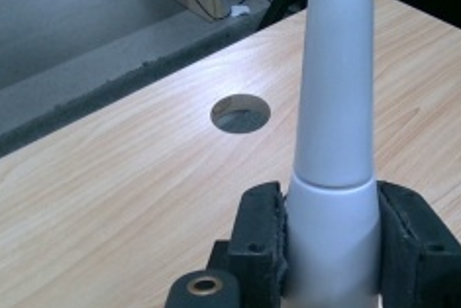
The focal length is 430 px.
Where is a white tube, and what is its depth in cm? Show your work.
Location: (328, 305)
Edge pixels: (289, 192), (375, 195)
Apparent size = sqrt((375 - 289)^2 + (195 - 192)^2) = 86 px
Physical size ≈ 1.8 cm
Depth = focal length * physical size / apparent size = 430 * 1.8 / 86 = 9.0 cm
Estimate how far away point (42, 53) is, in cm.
144.6
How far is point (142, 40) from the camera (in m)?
1.50
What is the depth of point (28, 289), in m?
0.26
